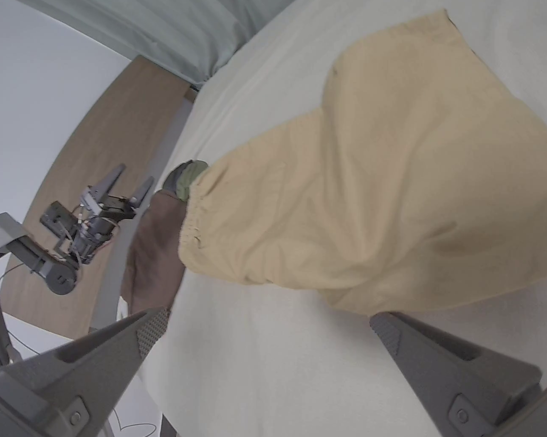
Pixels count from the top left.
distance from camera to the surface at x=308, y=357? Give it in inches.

I'd say 7.1 inches.

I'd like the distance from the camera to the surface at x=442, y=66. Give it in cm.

About 14.0 centimeters from the camera.

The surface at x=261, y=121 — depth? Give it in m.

Roughly 0.410 meters.

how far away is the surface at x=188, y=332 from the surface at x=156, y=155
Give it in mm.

approx 970 millimeters

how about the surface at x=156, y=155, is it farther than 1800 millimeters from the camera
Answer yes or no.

no

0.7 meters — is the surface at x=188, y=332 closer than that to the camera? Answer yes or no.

yes

